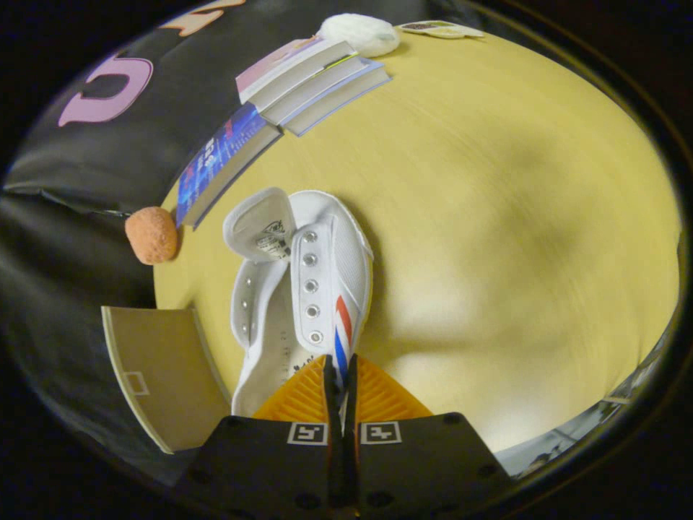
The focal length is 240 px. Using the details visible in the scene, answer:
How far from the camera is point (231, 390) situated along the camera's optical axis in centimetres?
28.0

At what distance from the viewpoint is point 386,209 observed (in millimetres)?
193

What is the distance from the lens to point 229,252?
30.7cm

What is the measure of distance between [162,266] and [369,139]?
0.59 metres

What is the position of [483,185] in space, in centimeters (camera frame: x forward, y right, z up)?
(15.3, 10.5, 6.7)

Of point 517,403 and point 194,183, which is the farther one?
point 194,183

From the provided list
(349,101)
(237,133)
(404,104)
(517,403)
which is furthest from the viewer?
(237,133)

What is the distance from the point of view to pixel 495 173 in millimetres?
148

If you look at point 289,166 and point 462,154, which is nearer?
point 462,154

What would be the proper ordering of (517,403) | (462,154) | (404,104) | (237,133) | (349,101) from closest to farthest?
(517,403) → (462,154) → (404,104) → (349,101) → (237,133)

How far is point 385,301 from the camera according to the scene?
7.20 inches

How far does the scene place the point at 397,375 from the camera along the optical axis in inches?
6.59

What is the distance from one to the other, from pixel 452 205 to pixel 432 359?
0.443ft

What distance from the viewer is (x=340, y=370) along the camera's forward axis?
0.12 meters

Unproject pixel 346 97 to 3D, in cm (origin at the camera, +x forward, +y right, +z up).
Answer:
(23.2, 0.0, 23.8)

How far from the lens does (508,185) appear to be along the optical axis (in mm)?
142

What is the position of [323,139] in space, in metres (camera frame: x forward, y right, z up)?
(0.247, -0.027, 0.164)

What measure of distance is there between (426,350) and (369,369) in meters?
0.07

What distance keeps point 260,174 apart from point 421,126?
22.3 centimetres

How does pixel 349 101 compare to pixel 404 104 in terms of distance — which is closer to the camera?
pixel 404 104

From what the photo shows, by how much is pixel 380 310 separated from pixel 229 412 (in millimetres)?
309

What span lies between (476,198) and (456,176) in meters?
0.03

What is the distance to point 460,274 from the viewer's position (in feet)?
0.51
